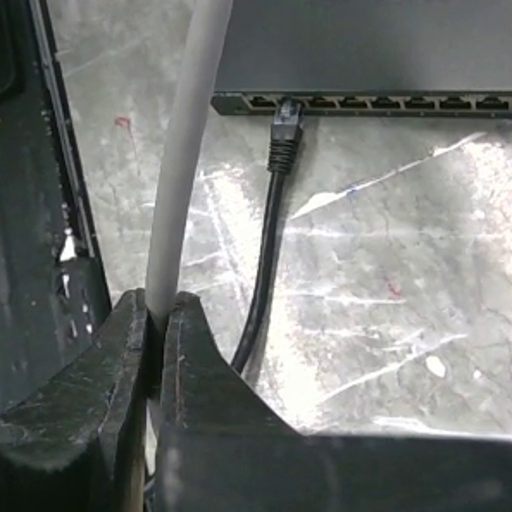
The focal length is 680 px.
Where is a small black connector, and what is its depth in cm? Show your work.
Location: (288, 114)
Endpoints: (282, 173), (289, 99)
Apparent size = √((289 − 282)² + (173 − 99)²) = 74 px
Physical size ≈ 3.4 cm
Depth = focal length × physical size / apparent size = 680 × 3.4 / 74 = 31.2 cm
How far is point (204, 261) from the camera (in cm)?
32.6
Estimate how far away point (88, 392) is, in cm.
8.9
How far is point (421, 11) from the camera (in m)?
0.292
